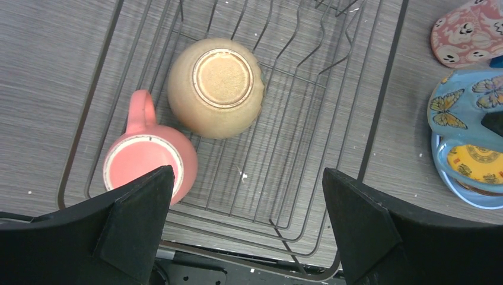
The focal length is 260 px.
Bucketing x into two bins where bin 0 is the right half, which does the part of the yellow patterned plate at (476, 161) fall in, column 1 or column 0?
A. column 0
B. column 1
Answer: A
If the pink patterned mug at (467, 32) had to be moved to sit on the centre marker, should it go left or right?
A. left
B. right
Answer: A
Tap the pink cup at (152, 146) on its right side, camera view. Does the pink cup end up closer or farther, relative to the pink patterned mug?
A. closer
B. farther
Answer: B
